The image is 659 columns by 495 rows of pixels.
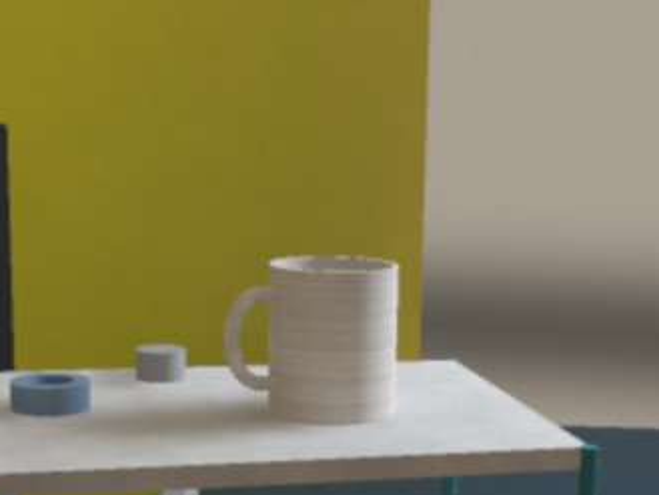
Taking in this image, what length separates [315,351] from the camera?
0.89m

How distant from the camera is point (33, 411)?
0.91 metres

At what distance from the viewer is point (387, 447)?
0.84m

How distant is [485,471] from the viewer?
0.83 meters

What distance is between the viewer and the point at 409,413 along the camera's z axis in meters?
0.93
